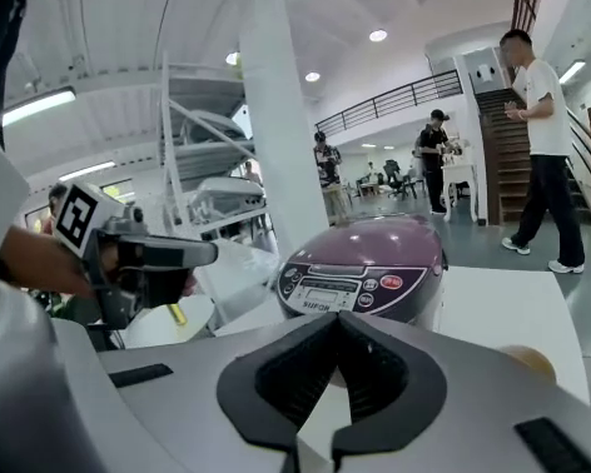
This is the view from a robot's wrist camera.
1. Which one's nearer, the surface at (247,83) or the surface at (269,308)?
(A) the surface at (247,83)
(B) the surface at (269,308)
B
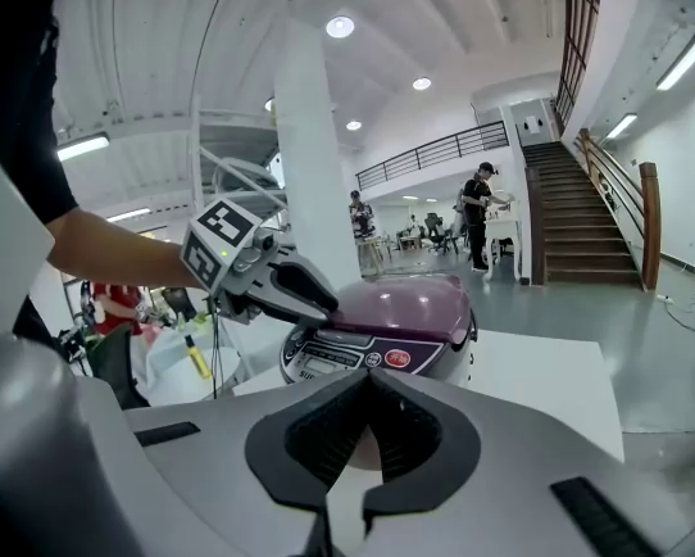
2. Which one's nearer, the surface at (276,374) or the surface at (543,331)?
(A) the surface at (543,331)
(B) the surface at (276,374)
B
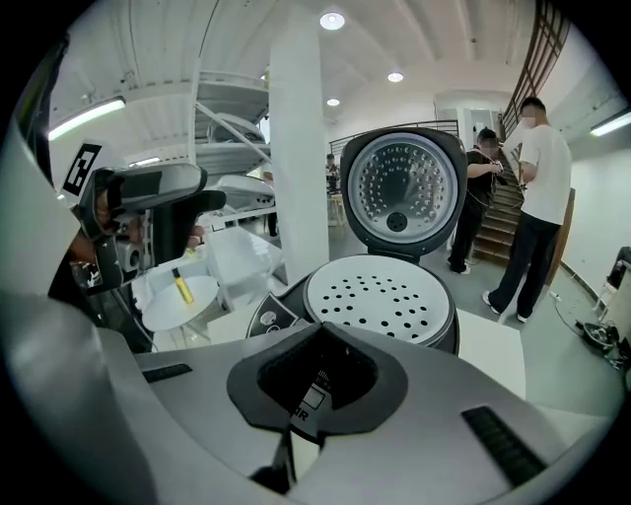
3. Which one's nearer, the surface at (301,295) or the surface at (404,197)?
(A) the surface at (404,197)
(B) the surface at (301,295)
B
